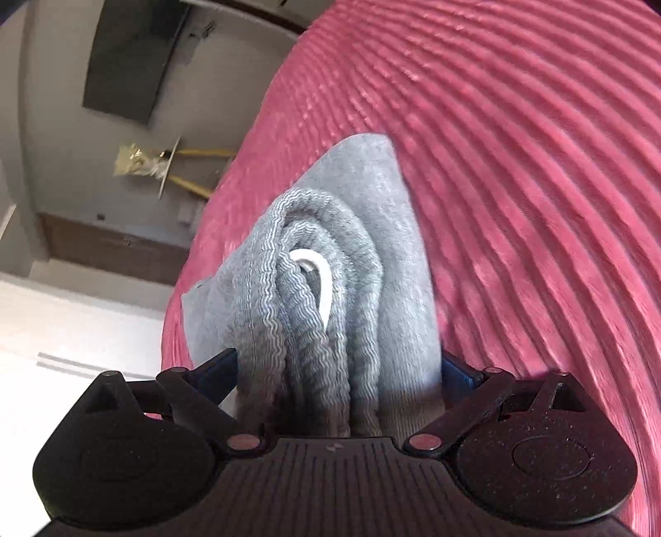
Operator: Tell me how far into the scene the point at column 228, row 96 sits, measured from the camera. I need it in m.
Robot: About 1.66 m.
Operator: Out of the point at column 338, row 450 and the point at column 469, row 103, which is closer in?
Robot: The point at column 338, row 450.
Operator: Which one is more in the foreground, the point at column 98, row 150 or the point at column 362, row 424?
Robot: The point at column 362, row 424.
Operator: Between the point at column 136, row 119 and the point at column 188, row 165, what's the distance? I need it in m.
Robot: About 0.55 m.
